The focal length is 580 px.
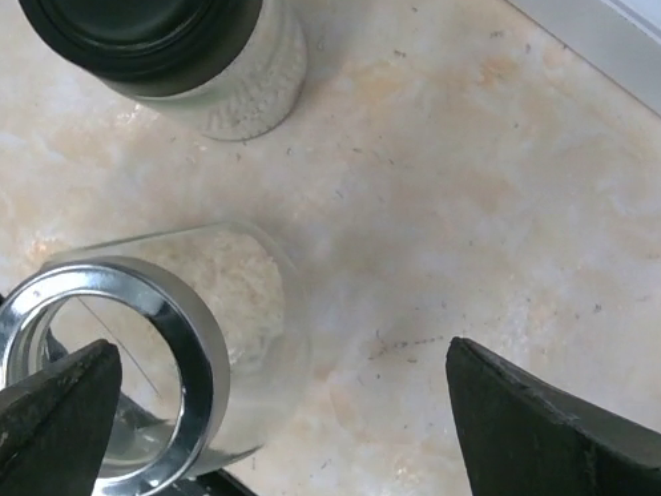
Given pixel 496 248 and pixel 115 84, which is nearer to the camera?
pixel 115 84

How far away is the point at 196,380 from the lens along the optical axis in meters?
0.153

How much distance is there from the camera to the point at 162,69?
14.3 cm

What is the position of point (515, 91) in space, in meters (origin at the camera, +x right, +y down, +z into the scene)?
(0.075, -0.063, 0.239)

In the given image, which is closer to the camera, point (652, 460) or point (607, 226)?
point (652, 460)

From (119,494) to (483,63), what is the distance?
20.6 cm

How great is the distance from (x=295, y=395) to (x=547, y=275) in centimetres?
11.8

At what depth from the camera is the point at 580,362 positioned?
0.792 feet

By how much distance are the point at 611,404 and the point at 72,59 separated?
0.771 ft

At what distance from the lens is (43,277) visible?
156 mm

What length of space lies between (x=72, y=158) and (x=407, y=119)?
0.494 feet

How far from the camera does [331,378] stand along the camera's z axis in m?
0.251

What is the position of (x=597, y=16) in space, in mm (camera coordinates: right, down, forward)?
(92, -79, 205)

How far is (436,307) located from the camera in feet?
0.807

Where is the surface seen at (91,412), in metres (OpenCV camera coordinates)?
(-0.052, 0.036, 0.121)

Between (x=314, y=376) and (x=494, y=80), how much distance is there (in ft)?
0.477

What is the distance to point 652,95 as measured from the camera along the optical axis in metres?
0.224

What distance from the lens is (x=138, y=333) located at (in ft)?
0.848

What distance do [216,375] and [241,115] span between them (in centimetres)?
10.0

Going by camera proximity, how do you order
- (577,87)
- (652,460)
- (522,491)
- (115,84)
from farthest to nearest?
(577,87), (115,84), (522,491), (652,460)

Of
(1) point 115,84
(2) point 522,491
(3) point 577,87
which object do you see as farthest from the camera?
(3) point 577,87

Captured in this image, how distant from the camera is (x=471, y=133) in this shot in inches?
9.51

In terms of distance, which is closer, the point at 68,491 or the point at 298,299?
the point at 68,491
